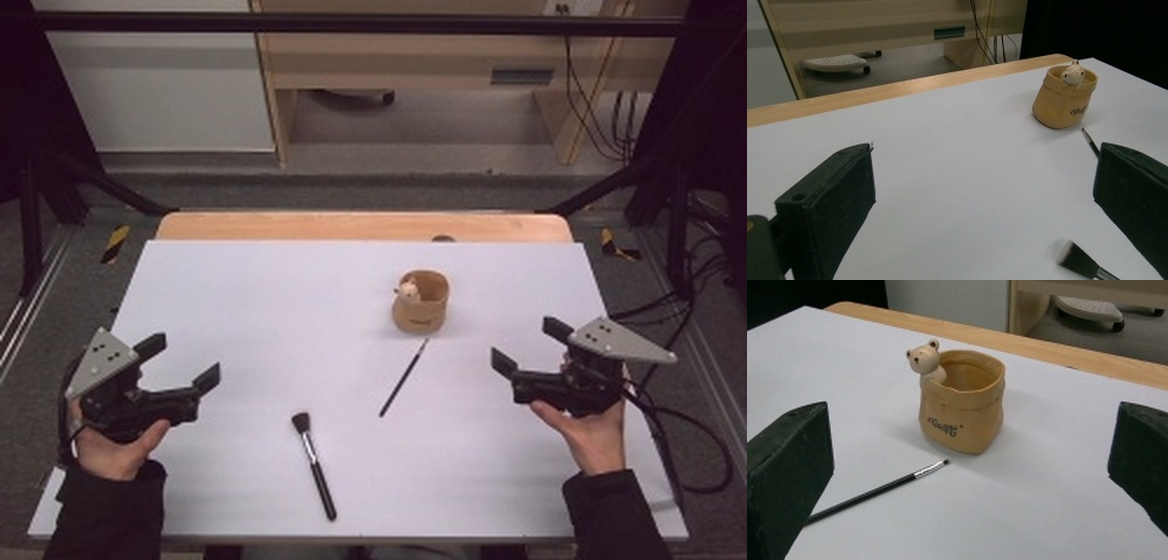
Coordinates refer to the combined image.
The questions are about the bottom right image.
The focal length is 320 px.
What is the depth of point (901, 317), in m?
0.647
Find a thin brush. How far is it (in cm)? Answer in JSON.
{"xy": [875, 493], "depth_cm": 27.6}
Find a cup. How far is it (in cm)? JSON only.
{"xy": [964, 405], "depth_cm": 26.9}
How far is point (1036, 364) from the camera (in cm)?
43.1
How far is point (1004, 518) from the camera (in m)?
0.251
